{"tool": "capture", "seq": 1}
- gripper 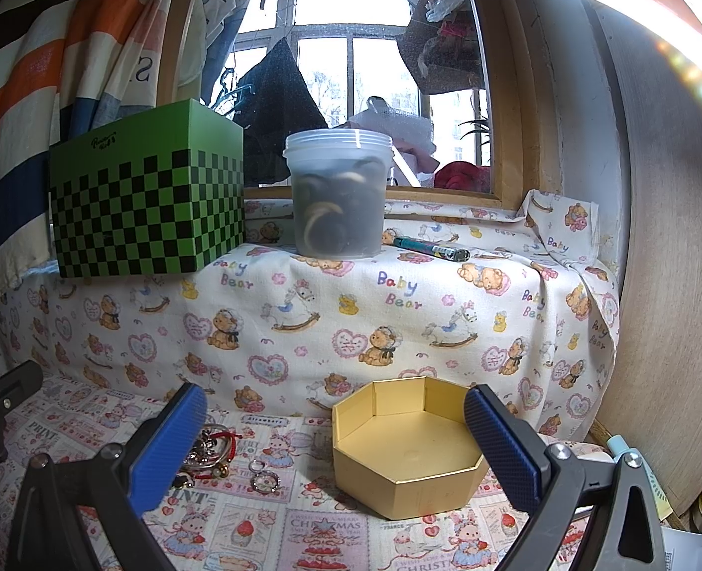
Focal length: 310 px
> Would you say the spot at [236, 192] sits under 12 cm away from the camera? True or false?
false
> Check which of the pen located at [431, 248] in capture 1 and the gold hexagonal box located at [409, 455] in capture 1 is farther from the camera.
the pen
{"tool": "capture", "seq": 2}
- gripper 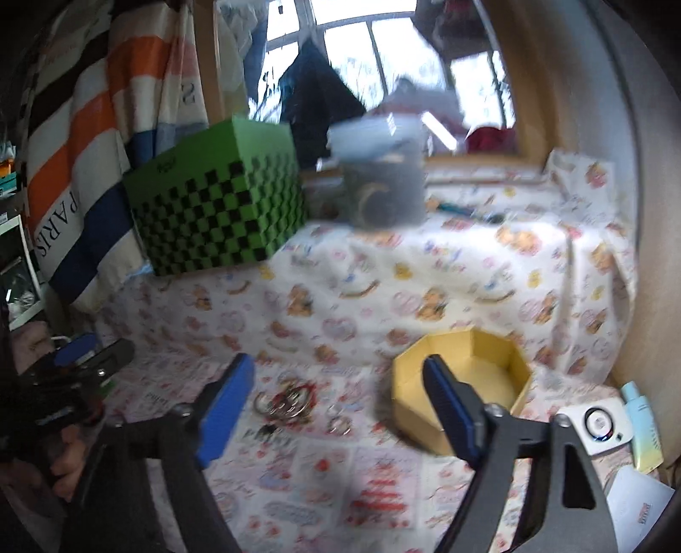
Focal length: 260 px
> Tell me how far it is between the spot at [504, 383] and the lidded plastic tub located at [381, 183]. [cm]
around 21.9 cm
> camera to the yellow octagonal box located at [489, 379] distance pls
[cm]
around 21.2 cm
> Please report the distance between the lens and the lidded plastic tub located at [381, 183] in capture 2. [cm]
around 21.3 cm
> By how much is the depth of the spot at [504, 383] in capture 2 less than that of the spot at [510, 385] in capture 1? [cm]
6.3 cm
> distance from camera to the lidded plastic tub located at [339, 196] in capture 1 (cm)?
around 23.2 cm
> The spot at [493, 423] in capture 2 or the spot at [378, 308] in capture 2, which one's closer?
the spot at [493, 423] in capture 2
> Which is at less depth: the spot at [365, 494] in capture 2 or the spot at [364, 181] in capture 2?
the spot at [365, 494] in capture 2
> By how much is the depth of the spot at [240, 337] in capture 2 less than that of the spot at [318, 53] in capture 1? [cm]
103.0 cm
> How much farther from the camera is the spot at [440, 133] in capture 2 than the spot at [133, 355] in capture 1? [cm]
8.7 cm
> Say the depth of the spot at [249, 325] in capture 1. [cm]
around 24.2 cm
